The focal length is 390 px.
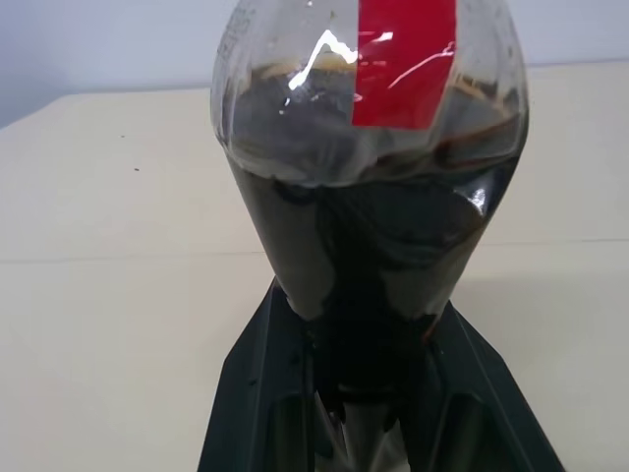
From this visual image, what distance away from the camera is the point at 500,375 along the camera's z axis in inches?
2.49

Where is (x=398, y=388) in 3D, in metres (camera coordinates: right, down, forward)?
(0.015, 0.027, 0.068)

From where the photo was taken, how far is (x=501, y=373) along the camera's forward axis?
64 millimetres

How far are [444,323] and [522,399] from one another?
0.66 inches

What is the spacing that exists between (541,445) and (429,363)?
0.062 ft

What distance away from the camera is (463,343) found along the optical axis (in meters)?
0.067

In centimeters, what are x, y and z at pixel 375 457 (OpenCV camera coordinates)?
(1.1, 4.1, 7.2)

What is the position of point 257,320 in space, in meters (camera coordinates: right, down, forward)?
(-0.010, 0.015, 0.069)

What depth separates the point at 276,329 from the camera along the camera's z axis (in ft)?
0.219

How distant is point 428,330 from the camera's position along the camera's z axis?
66 millimetres

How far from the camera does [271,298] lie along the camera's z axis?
7.3 cm

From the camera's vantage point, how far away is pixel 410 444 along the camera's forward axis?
6.6 centimetres

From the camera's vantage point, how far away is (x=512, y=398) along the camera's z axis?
6.1 cm

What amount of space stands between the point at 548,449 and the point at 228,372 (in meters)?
0.050

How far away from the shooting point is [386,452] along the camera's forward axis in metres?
0.071

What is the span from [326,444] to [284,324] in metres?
0.023
